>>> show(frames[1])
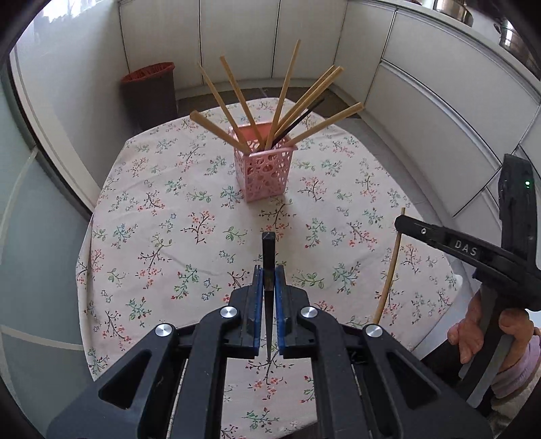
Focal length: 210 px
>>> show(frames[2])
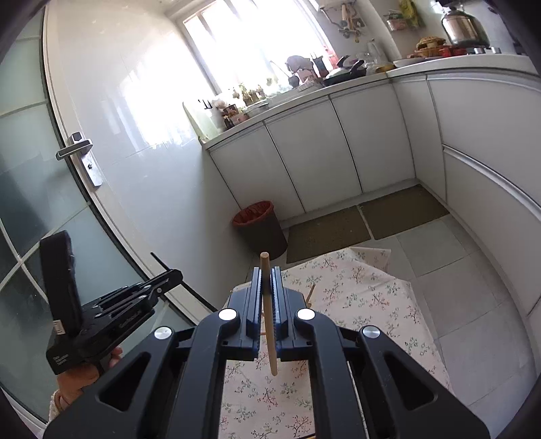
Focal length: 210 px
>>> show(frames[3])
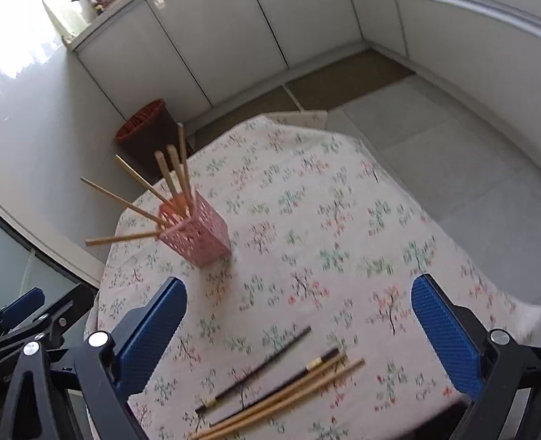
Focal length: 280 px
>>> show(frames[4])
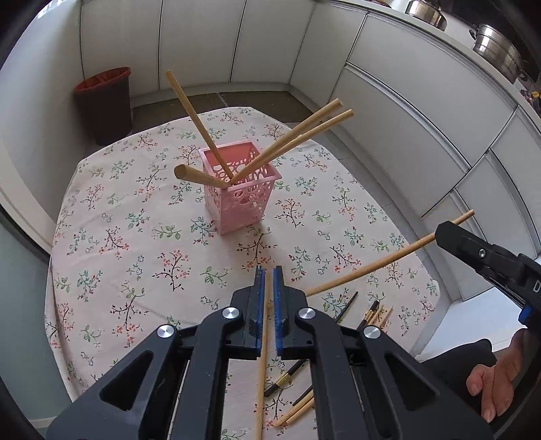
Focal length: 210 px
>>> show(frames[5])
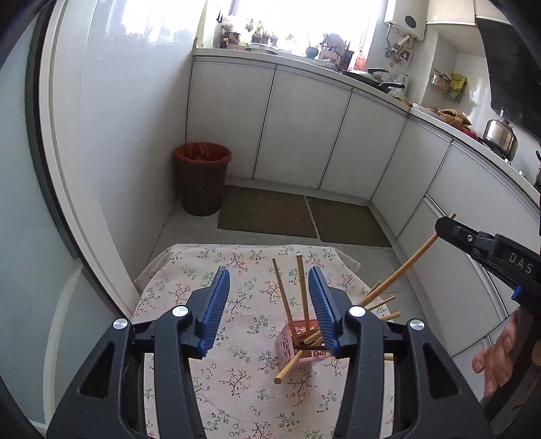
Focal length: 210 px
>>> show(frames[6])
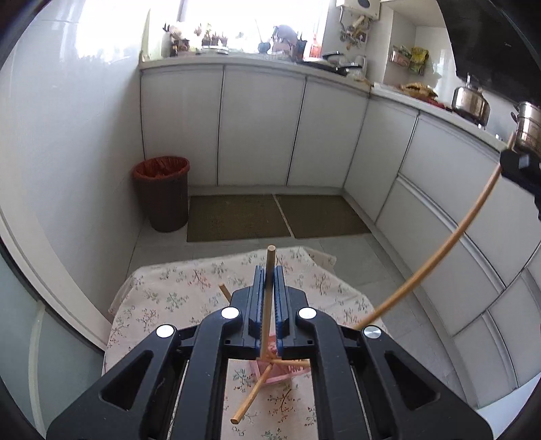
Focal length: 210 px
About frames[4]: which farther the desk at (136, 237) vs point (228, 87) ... point (228, 87)
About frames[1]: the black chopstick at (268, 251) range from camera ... 4.7 inches
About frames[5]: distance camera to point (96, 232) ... 9.1 inches
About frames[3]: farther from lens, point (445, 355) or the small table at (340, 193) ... the small table at (340, 193)
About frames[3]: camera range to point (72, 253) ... 20.9 inches
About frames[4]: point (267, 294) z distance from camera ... 10.1 inches
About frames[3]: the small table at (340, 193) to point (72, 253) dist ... 23.4 inches
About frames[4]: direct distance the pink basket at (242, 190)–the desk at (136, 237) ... 6.9 inches
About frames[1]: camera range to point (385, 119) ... 32.4 inches
